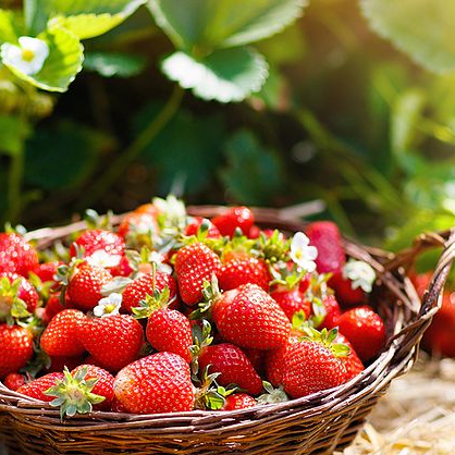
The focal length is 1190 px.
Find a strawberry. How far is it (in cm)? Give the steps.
Location: (248, 317)
Endpoints: (206, 294), (286, 337)
Apparent size = sqrt((286 - 206)^2 + (337 - 294)^2) = 91 px
Physical size ≈ 4.5 cm
Depth = focal length * physical size / apparent size = 1190 * 4.5 / 91 = 58.8 cm
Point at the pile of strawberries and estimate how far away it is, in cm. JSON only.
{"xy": [172, 311], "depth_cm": 57.2}
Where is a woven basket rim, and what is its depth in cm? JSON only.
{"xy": [197, 419], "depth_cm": 53.2}
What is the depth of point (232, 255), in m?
0.612
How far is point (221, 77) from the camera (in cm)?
73.0
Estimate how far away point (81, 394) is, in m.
0.540
